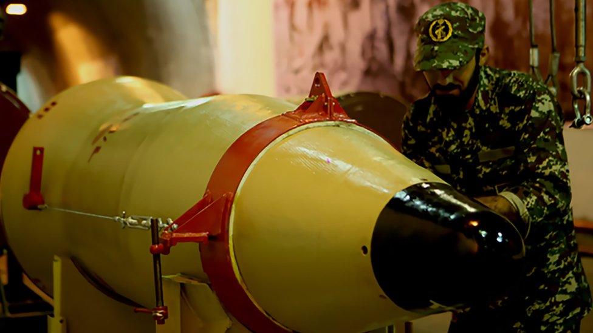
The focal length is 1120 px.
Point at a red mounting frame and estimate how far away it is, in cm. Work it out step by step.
Location: (222, 198)
Opposite edges: (212, 287), (318, 73)
Span in pixels = √((318 - 212)² + (287 - 73)²) = 239 px
Physical span ≈ 65.9 cm
Distance from the camera = focal length × physical span / span in pixels = 1120 × 65.9 / 239 = 308.8 cm
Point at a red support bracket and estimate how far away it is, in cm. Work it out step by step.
Location: (196, 223)
Opposite edges: (151, 253), (232, 199)
Span in pixels = √((232 - 151)² + (253 - 199)²) = 97 px
Physical span ≈ 26.3 cm
Distance from the camera = focal length × physical span / span in pixels = 1120 × 26.3 / 97 = 303.7 cm
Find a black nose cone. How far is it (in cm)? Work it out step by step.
Location: (443, 250)
Opposite edges: (372, 239), (521, 261)
Span in pixels = √((521 - 372)² + (261 - 239)²) = 151 px
Physical span ≈ 37.7 cm
Distance from the camera = focal length × physical span / span in pixels = 1120 × 37.7 / 151 = 279.6 cm
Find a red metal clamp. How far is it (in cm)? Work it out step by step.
Location: (35, 181)
Opposite edges: (32, 209), (39, 147)
Span in pixels = √((39 - 32)² + (209 - 147)²) = 62 px
Physical span ≈ 22.6 cm
Distance from the camera = focal length × physical span / span in pixels = 1120 × 22.6 / 62 = 408.3 cm
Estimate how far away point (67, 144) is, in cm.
406.3
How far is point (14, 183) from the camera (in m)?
4.21
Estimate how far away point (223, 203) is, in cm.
303.0
